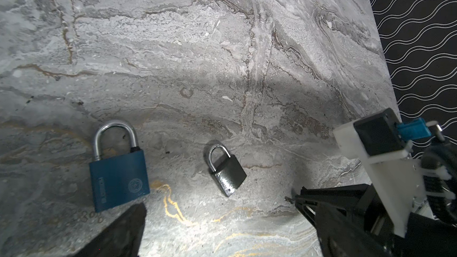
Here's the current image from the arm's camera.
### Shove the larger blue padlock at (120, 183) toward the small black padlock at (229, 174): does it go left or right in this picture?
Right.

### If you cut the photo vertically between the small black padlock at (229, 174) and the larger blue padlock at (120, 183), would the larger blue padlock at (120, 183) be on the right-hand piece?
No.

